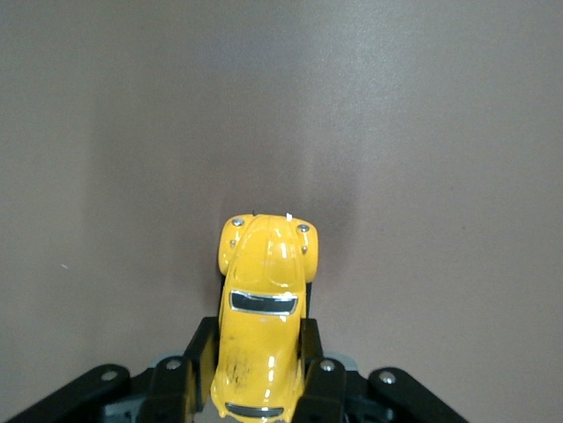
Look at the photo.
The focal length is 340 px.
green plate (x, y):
no green plate in this image
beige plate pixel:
beige plate not found
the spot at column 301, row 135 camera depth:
17.7 cm
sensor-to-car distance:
14.7 cm
